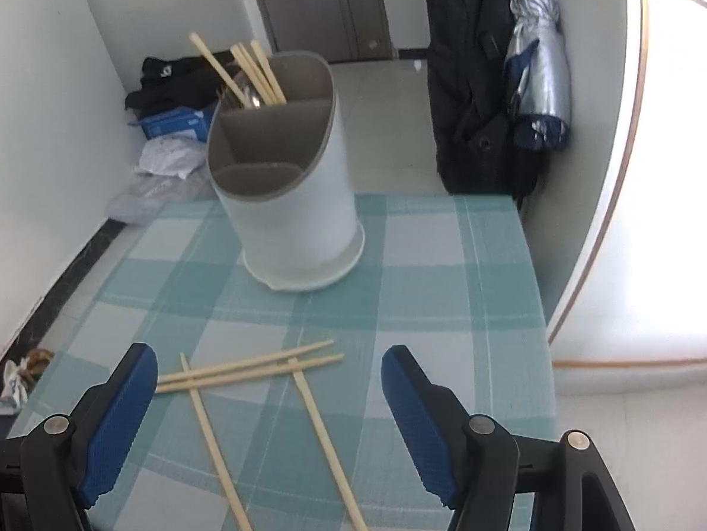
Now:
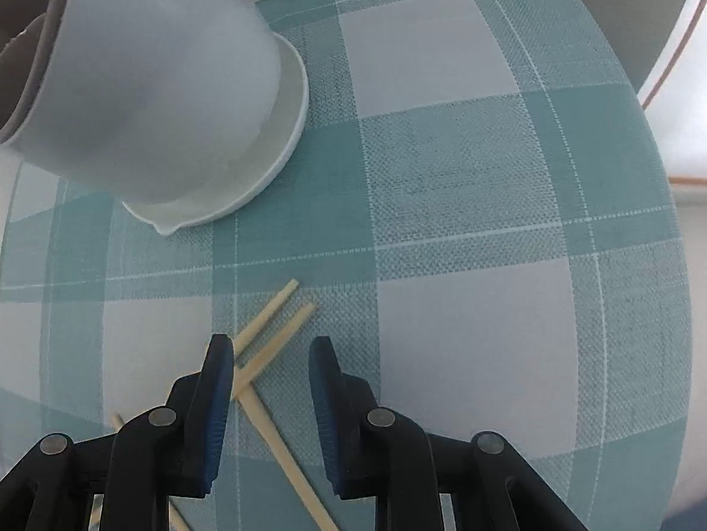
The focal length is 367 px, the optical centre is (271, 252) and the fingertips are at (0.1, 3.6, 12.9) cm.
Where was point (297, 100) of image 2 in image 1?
[358, 248]
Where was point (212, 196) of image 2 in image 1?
[308, 276]
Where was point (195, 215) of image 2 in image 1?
[291, 285]
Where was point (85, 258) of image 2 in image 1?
[199, 293]
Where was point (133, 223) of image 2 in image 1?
[245, 281]
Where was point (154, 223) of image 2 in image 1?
[268, 283]
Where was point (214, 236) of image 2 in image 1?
[297, 300]
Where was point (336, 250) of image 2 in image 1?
[358, 322]
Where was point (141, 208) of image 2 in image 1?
[263, 272]
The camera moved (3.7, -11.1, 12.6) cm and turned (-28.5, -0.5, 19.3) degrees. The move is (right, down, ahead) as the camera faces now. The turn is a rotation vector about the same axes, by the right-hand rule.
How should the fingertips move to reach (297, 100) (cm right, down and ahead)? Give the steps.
Match in image 1: (358, 248)
Lens distortion: too large to triangulate
Depth by eye ≈ 14.4 cm
Right of the camera ≈ 1.1 cm
Down from the camera ≈ -6.3 cm
From the fingertips = (right, down, depth) − fingertips = (1.1, -6.3, 14.4) − (0.1, 3.6, 12.9) = (1.0, -9.9, 1.5) cm
Between the fingers? no
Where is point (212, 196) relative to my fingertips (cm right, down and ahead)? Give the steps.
Match in image 1: (308, 276)
Lens distortion: small
With the camera's turn undone = (308, 276) rotated by (28.5, 0.5, -19.3) degrees = (289, 70)
Parallax in y = 70 − 196 = -126 px
Pixels from centre = 70 − 252 = -182 px
Depth = (focal length × move down − pixels from centre × move ahead) / parallax = (367 × (-11.1) − (-182) × 12.6) / (-126) = (-4073.7 − (-2293.2)) / (-126) = -1780.5 / (-126) = 14.1 cm
Right of the camera = (x − centre x) × depth / focal length = (212 − 271) × 14.1 / 367 = -2.3 cm
Down from the camera = (y − centre y) × depth / focal length = (196 − 252) × 14.1 / 367 = -2.2 cm
From the fingertips = (right, down, depth) − fingertips = (-2.3, -2.2, 14.1) − (0.1, 3.6, 12.9) = (-2.4, -5.8, 1.2) cm
Between the fingers? no
